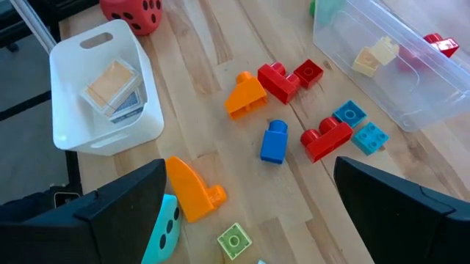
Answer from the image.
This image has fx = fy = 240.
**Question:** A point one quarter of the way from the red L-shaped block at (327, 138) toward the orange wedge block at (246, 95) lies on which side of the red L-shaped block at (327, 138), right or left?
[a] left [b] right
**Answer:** [a] left

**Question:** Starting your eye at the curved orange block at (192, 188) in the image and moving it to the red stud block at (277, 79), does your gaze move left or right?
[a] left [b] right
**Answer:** [b] right

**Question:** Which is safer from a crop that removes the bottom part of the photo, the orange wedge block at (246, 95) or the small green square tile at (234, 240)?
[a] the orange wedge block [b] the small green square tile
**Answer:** [a] the orange wedge block

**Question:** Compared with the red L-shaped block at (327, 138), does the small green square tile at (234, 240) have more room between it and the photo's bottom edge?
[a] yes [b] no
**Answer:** [b] no

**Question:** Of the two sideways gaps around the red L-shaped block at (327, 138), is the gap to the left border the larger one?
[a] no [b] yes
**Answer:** [b] yes

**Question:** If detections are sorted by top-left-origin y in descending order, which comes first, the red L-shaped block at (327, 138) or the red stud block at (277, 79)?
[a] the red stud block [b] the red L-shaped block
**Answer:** [b] the red L-shaped block

